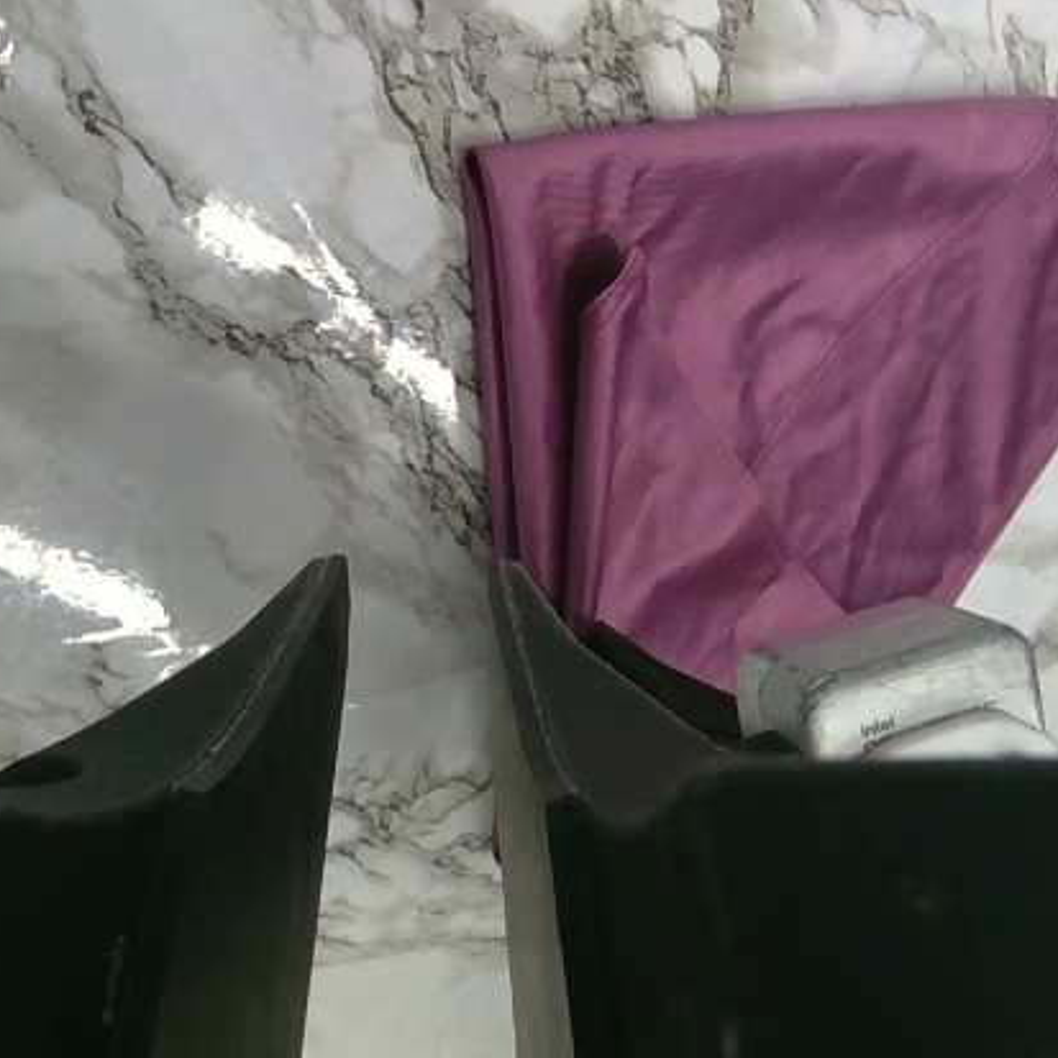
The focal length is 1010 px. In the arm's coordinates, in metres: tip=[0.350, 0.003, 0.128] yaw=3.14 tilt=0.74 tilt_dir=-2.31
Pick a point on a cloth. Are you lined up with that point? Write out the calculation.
Cloth: pixel (795, 352)
Going straight down, the gripper lands at: (187, 395)
Error right in the image ≈ 0.205 m
Error up in the image ≈ -0.017 m, ignoring height (the point only appears above the landing spot because of the viewpoint)
Image right, in the arm's axes = (cos(yaw), sin(yaw)) = (cos(3.14), sin(3.14)) = (-1.000, 0.002)
Image up, in the arm's axes = (-sin(yaw), cos(yaw)) = (-0.002, -1.000)
Move = error right · image right + error up · image up = 0.205 · (-1.000, 0.002) + (-0.017) · (-0.002, -1.000) = (-0.205, 0.017) m
Target = tip + move = (0.350, 0.003) + (-0.205, 0.017) = (0.145, 0.020) m
Distance to move = √((-0.205)² + 0.017²) = 0.206 m
Lined up (within 0.02 m)? 0.206 ≥ 0.02, so no
